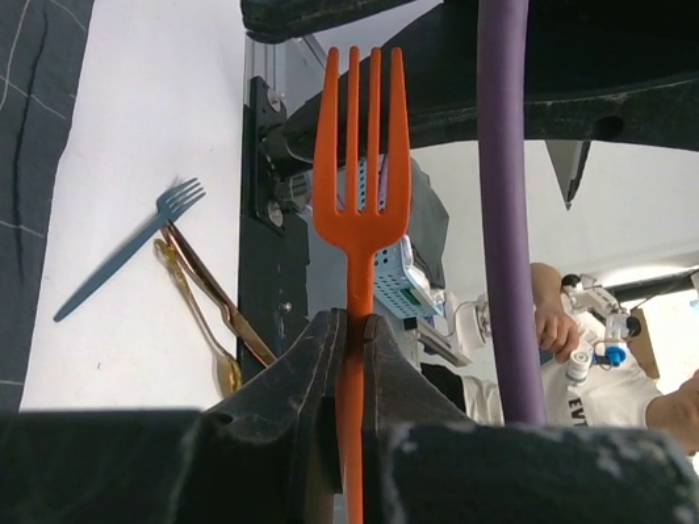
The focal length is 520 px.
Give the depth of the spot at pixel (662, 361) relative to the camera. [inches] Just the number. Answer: 97.0
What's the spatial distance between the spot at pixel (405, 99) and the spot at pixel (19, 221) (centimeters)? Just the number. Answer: 27.2
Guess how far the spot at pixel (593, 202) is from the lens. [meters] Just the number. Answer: 2.396
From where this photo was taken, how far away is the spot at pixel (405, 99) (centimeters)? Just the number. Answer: 12.2
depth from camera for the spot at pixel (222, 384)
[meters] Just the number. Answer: 0.440
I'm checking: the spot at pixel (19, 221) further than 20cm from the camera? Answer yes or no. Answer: Yes
